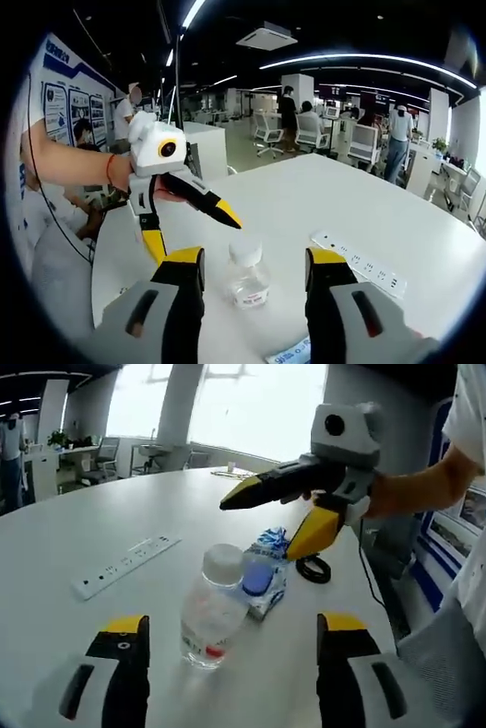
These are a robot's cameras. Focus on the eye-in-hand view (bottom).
Operator: Could you estimate how far point x=132, y=600 is from the camera?
Robot: roughly 28 cm
Operator: Would you say the bottle located at x=212, y=608 is behind point x=300, y=512, depth-wise, from the camera's view?
Robot: no
Operator: depth of point x=172, y=463
Robot: roughly 150 cm
Operator: If I'm looking through this camera, how far away is point x=158, y=641?
Robot: roughly 23 cm
Operator: Which one's nearer, point x=96, y=604 or point x=148, y=413?
Robot: point x=96, y=604
Operator: how far is point x=158, y=641 from the bottle located at x=212, y=608 in real life
Robot: roughly 15 cm
Operator: From where this photo was taken, how far away is point x=71, y=509?
Robot: roughly 45 cm
